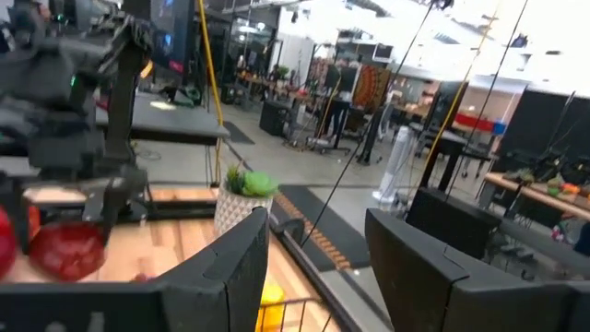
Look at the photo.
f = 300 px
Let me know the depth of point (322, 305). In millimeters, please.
About 584 millimeters
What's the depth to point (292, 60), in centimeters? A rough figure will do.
About 541 centimeters
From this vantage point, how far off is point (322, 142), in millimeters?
About 4987 millimeters
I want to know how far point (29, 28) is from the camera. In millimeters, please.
About 332 millimeters
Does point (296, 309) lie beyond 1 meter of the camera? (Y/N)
N
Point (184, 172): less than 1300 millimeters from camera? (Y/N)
N
